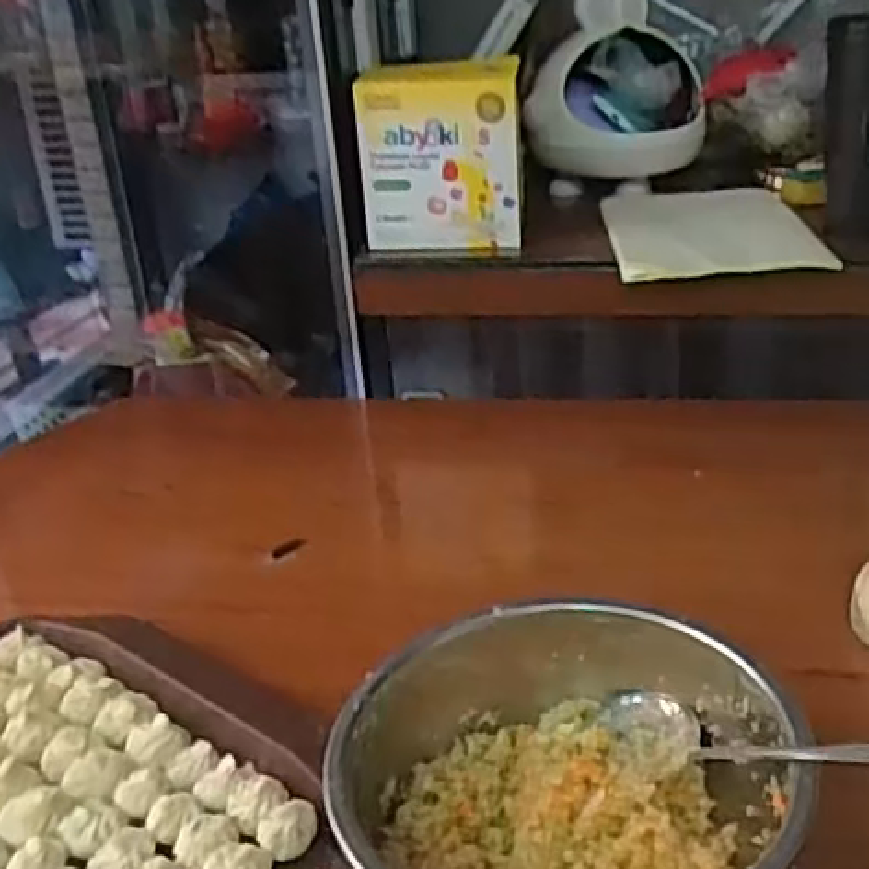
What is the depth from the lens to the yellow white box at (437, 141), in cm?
91.4
